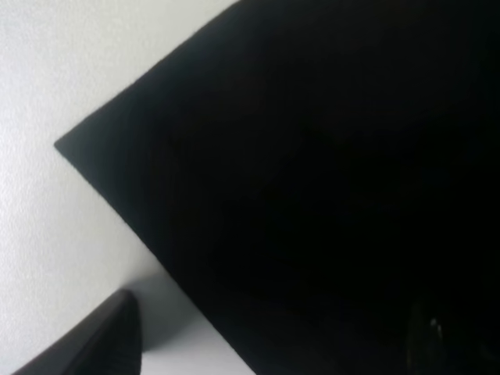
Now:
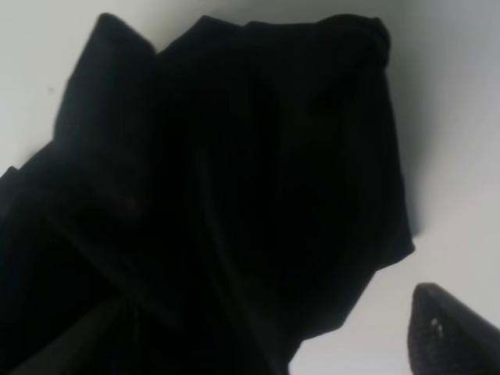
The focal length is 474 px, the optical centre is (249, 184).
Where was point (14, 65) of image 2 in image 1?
out of view
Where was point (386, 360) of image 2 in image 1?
out of view
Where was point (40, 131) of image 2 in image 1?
out of view
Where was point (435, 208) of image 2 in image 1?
out of view
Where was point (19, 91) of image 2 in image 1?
out of view
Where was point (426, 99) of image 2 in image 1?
out of view
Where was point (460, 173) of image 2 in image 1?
out of view
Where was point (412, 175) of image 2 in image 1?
out of view
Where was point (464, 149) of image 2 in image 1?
out of view
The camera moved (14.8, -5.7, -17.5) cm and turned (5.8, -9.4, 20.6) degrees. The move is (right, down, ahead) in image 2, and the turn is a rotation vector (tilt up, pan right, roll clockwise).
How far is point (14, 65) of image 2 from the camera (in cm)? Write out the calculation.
Match in image 1: out of view, so can't triangulate
Depth by eye: about 26.3 cm
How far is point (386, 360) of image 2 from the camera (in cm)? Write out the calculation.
Match in image 1: out of view, so can't triangulate
Depth by eye: about 30.2 cm
